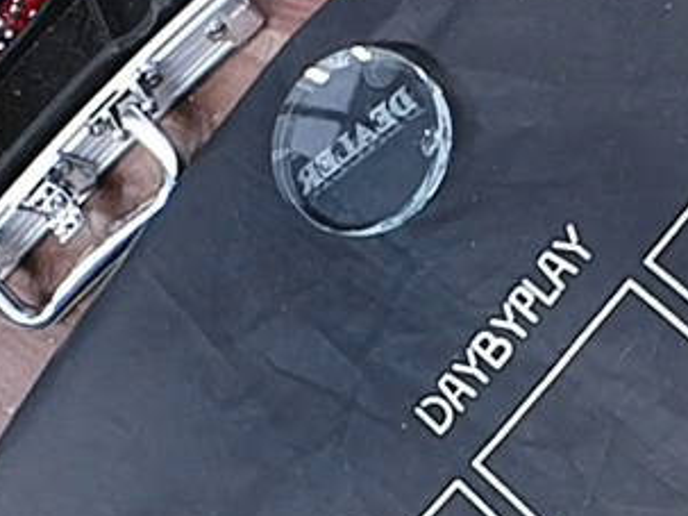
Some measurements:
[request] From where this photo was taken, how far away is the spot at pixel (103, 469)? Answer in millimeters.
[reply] 269 millimeters
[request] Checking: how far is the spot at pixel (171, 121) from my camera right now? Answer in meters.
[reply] 0.295 meters
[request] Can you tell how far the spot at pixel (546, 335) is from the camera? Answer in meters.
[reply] 0.214 meters
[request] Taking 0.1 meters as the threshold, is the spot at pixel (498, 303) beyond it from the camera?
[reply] yes
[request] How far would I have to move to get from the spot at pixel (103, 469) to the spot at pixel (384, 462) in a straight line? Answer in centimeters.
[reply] 11.1 centimeters
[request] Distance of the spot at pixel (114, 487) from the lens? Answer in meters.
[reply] 0.266 meters
